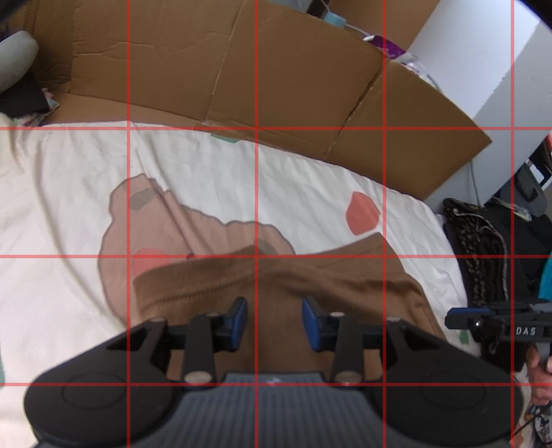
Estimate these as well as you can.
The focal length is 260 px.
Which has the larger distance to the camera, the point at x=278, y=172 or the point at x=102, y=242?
the point at x=278, y=172
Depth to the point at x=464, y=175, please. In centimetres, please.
38.3 cm
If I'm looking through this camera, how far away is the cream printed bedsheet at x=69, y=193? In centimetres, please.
18.6 cm
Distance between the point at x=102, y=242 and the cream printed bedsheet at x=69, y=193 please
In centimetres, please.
7.4 cm
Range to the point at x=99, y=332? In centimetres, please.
14.4 cm
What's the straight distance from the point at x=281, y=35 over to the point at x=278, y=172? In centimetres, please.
19.6 cm
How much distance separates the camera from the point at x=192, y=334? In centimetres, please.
8.1 cm
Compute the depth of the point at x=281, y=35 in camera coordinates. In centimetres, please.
25.1 cm
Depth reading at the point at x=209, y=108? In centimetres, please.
34.3 cm
